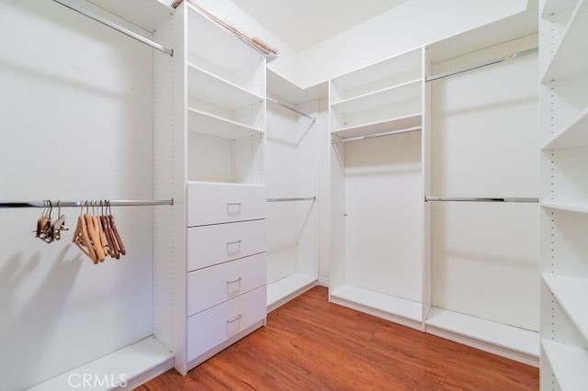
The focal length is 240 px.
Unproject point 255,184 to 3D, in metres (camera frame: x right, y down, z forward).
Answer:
(-0.29, -0.08, 1.81)

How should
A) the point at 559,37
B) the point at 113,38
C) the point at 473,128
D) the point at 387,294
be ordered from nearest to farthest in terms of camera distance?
the point at 559,37 < the point at 113,38 < the point at 473,128 < the point at 387,294

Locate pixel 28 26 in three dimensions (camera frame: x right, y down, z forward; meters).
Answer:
(-1.26, -0.80, 1.12)

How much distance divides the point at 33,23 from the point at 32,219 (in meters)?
0.94

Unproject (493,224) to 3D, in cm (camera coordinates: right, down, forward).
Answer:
(143, 21, 170)

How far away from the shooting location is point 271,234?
2.43 meters

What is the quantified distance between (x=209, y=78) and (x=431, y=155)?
1.75 metres

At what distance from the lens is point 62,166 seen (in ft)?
3.99

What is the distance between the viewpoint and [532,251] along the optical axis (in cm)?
158

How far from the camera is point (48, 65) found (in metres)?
1.18

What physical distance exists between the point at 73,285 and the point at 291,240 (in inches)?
71.7

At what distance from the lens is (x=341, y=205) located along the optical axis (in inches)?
93.4

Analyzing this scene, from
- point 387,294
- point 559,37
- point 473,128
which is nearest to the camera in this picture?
point 559,37

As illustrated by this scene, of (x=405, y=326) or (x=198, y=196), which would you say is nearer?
(x=198, y=196)

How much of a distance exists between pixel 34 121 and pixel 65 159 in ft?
0.65

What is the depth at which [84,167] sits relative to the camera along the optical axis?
1.29 m

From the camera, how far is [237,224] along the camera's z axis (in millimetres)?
1585

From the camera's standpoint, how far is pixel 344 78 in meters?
2.11

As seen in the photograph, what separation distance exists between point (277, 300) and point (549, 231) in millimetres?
1802

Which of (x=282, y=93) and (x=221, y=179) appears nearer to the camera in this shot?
(x=221, y=179)

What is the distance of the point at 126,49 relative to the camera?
144 centimetres

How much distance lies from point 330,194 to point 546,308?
1.52 m

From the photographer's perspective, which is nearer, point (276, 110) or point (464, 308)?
point (464, 308)
